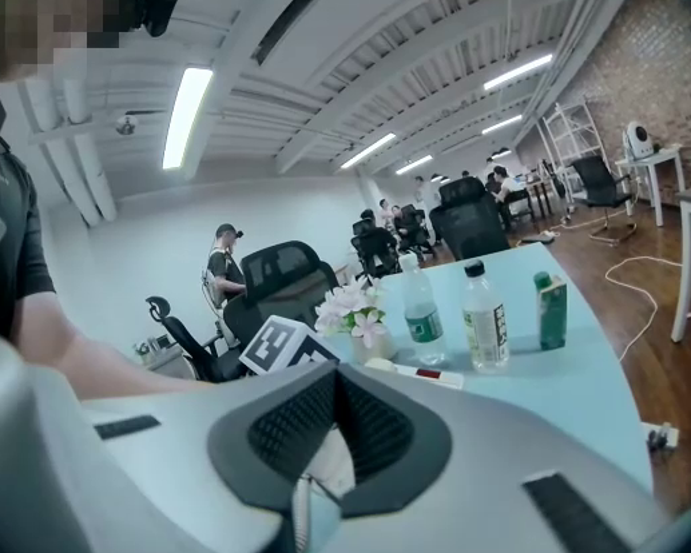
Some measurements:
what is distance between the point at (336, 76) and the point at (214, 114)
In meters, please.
About 1.541m, straight-line.
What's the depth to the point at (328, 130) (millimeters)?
2487mm.
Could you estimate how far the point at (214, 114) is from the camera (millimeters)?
Estimated at 1356mm.
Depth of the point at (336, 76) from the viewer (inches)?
I'd estimate 71.4in.
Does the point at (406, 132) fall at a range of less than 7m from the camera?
Yes.
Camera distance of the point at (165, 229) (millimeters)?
1978mm or so.
